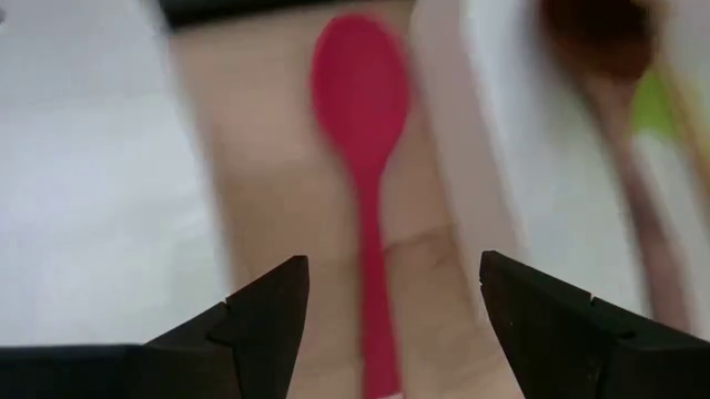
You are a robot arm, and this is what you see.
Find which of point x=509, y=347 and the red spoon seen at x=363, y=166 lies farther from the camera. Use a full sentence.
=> In this photo, of point x=509, y=347 and the red spoon seen at x=363, y=166, the more distant one is the red spoon seen at x=363, y=166.
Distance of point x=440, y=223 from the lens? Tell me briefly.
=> The camera is separated from point x=440, y=223 by 17cm.
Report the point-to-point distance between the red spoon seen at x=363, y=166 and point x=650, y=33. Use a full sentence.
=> In the real scene, the red spoon seen at x=363, y=166 and point x=650, y=33 are separated by 14cm, point to point.
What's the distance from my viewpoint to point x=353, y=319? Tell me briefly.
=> Point x=353, y=319 appears at a camera distance of 16cm.
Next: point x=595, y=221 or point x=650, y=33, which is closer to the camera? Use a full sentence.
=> In the comparison between point x=595, y=221 and point x=650, y=33, the closer to the camera is point x=650, y=33.
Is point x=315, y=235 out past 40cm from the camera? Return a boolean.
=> False
